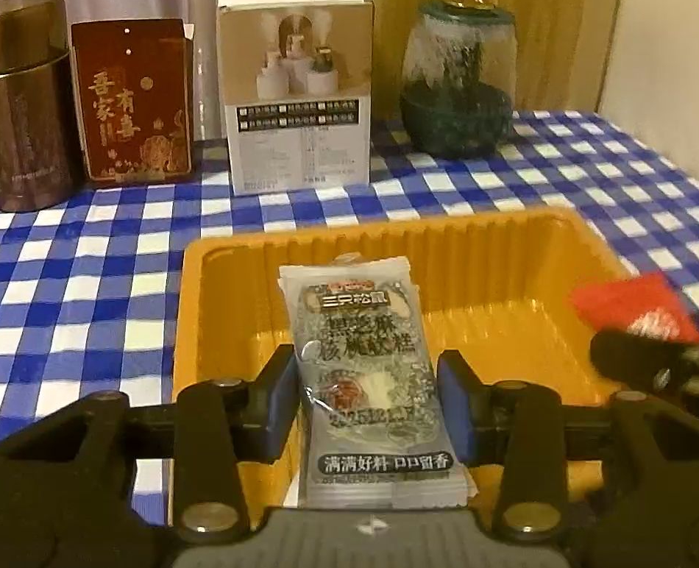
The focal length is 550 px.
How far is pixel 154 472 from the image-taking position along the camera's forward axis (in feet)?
0.899

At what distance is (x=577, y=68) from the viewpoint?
68.6cm

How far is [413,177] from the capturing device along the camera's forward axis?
546 millimetres

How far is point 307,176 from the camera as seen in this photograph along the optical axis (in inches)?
20.32

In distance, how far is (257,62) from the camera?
0.438m

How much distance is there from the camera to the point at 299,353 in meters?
0.151

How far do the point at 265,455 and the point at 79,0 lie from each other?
57.94 inches

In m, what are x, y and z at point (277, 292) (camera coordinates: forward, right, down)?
(0.361, -0.048, 0.006)

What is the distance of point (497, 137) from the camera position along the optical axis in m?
0.575

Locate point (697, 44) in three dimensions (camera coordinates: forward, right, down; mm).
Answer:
(524, 426, -282)

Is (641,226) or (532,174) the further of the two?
(532,174)

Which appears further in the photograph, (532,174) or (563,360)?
(532,174)

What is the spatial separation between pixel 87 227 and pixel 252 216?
0.502ft

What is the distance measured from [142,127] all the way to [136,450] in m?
0.451

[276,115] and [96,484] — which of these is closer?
[96,484]

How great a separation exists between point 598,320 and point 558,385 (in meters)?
0.163

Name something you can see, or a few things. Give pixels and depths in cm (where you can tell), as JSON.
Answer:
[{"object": "grey snack packet", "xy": [368, 372], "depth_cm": 14.7}, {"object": "orange tray", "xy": [533, 240], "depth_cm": 37.9}, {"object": "glass jar", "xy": [460, 78]}, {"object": "brown tin", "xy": [18, 104], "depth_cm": 41.1}, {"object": "white box", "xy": [298, 85], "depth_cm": 45.7}, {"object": "red box", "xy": [132, 100], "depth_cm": 45.9}]

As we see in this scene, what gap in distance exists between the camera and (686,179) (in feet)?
1.877
